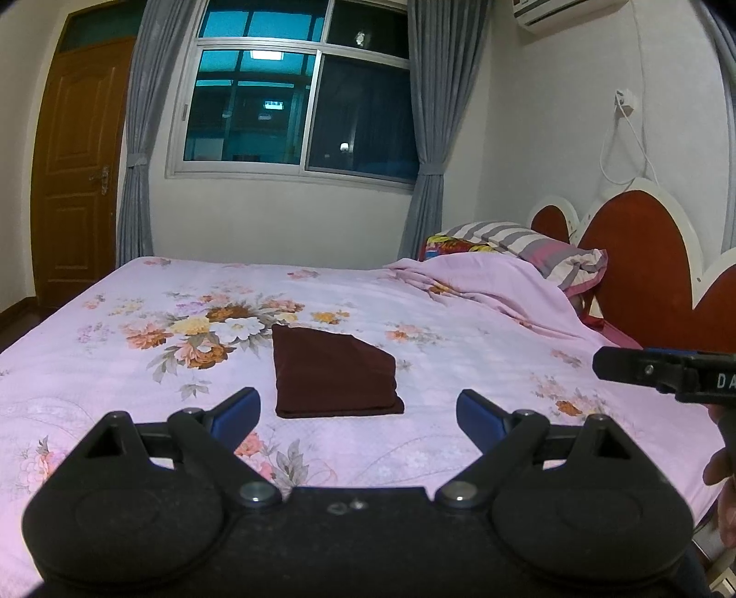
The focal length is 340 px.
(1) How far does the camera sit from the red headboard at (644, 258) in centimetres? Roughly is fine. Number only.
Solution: 94
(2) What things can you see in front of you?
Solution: Bed, floral bedspread, folded brown cloth, pillow, headboard, window, curtains, door, air conditioner
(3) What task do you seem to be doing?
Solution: Folding or picking up a brown cloth
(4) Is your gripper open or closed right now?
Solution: Open
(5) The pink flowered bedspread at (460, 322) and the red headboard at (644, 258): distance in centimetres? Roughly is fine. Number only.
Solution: 80
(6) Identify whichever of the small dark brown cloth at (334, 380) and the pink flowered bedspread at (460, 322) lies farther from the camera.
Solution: pink flowered bedspread
